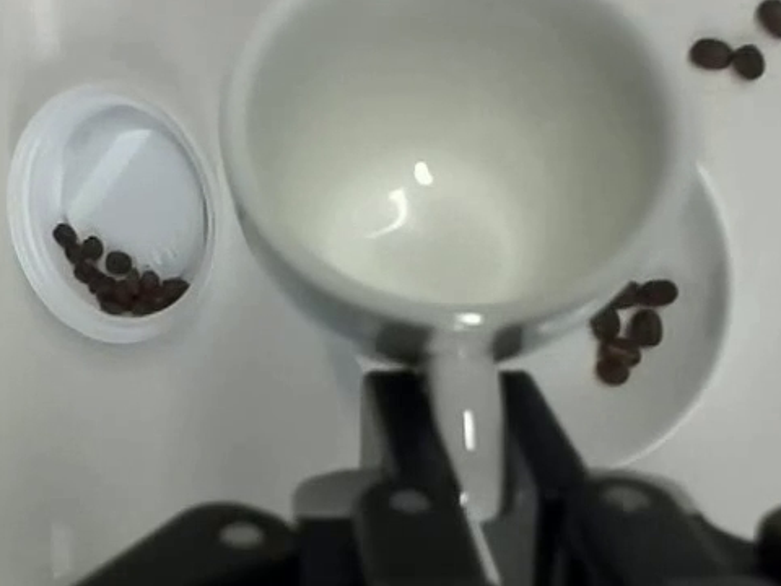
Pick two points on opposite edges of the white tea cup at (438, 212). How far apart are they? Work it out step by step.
Actual span ≈ 5.9 cm
Endpoints: (313, 318), (644, 40)
Apparent span = √((644 - 313)² + (318 - 40)²) = 432 px
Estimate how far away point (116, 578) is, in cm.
11.2
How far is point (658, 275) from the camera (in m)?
0.338
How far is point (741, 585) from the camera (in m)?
0.105
